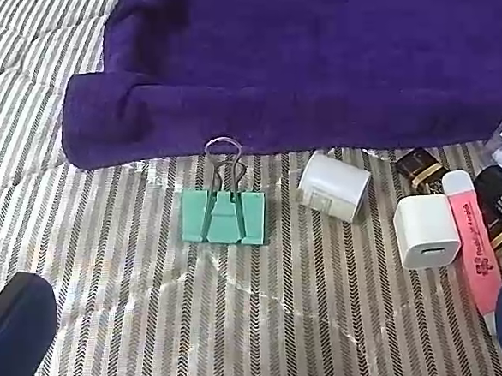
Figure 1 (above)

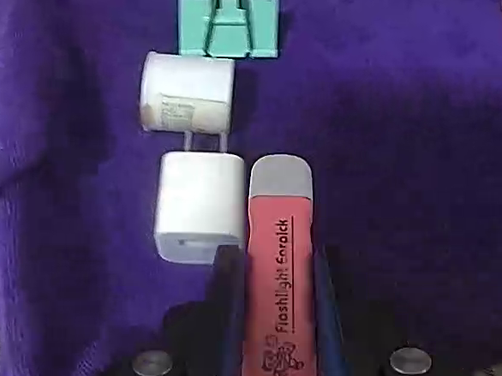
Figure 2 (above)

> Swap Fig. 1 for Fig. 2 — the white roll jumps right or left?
left
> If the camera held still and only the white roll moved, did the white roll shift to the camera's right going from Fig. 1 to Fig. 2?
no
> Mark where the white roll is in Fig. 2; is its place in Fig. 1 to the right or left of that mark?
right
